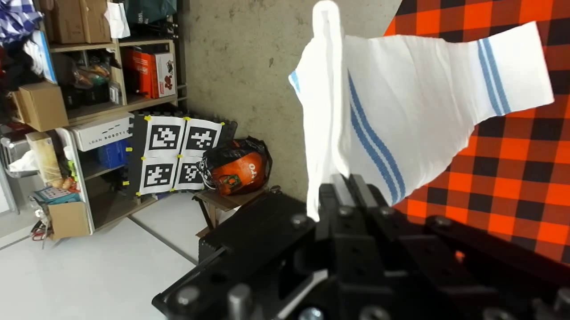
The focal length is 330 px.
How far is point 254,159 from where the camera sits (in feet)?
6.252

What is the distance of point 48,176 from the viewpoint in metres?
1.715

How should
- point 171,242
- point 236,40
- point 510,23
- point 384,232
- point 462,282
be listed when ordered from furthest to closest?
1. point 171,242
2. point 236,40
3. point 510,23
4. point 384,232
5. point 462,282

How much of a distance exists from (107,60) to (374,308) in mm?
2120

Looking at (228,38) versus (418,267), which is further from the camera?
(228,38)

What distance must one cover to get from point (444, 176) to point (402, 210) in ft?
0.428

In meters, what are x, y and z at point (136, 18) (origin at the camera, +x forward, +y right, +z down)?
(1.790, -0.815, -0.782)

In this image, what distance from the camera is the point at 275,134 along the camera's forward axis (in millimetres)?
1904

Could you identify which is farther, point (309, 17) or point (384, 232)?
point (309, 17)

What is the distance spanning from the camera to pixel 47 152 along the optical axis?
65.11 inches

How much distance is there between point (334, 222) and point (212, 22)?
2000 mm

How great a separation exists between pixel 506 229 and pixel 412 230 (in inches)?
27.20

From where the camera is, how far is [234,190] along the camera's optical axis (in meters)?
1.892

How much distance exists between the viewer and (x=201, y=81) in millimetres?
2111

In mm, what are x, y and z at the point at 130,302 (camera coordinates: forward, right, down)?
(1633, -770, 712)

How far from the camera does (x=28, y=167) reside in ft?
5.559

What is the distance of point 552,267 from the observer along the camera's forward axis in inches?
3.83

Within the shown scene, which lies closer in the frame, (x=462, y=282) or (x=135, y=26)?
(x=462, y=282)

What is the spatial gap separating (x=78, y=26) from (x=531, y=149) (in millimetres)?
1905

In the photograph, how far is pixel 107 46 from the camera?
1742 mm

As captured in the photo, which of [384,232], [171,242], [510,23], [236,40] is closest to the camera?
[384,232]

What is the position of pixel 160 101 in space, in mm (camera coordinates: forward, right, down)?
(2068, -789, -376)

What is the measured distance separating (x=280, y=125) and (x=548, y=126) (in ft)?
4.562
